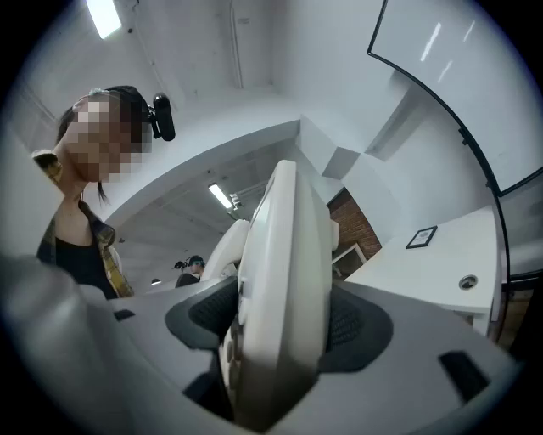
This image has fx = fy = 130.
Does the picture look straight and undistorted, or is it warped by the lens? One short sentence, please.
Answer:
It is strongly warped by a fisheye lens, with dark, rounded corners.
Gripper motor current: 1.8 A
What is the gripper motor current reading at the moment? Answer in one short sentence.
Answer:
The gripper motor current is 1.8 A.
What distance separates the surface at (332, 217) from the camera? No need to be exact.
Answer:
197 centimeters
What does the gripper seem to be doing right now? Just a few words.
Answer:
Holding or handling a pale object
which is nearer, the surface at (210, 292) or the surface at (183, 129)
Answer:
the surface at (210, 292)
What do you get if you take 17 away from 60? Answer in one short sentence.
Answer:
Taking 17 away from 60 leaves 43.
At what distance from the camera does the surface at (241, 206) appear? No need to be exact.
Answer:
356 centimeters
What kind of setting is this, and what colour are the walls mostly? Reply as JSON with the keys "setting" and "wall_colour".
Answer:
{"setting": "indoor room", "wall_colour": "white"}
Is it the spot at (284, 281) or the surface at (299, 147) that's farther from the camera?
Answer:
the surface at (299, 147)
